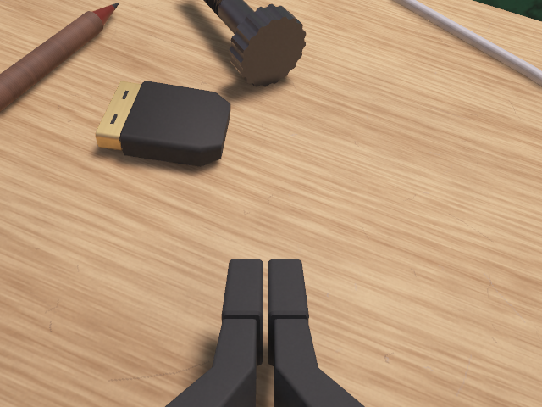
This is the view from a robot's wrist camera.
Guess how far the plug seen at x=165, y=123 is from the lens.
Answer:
approximately 130 mm
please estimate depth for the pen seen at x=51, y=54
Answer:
approximately 145 mm
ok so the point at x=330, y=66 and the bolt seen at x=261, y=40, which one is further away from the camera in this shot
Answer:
the point at x=330, y=66
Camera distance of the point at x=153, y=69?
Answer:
approximately 159 mm
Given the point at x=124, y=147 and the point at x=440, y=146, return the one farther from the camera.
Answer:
the point at x=440, y=146
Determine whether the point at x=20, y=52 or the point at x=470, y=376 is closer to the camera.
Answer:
the point at x=470, y=376
